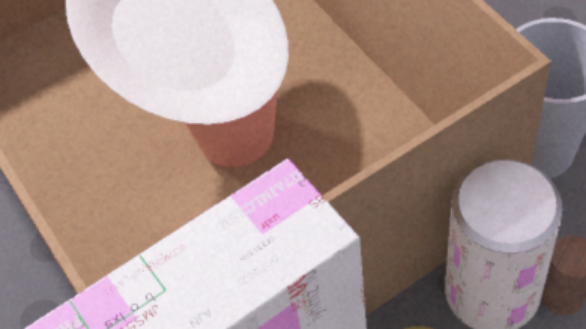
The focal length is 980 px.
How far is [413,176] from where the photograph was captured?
58.0 cm

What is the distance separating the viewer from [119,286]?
45.3 cm

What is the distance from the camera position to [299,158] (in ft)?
2.495

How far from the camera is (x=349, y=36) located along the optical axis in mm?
824

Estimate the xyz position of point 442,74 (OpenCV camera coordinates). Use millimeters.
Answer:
(108, -65, 707)

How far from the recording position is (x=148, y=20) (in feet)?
2.294

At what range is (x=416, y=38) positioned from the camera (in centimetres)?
71.2

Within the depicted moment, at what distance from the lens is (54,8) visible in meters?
0.866

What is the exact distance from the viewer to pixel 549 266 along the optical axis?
0.642m

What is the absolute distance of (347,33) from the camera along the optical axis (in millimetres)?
824
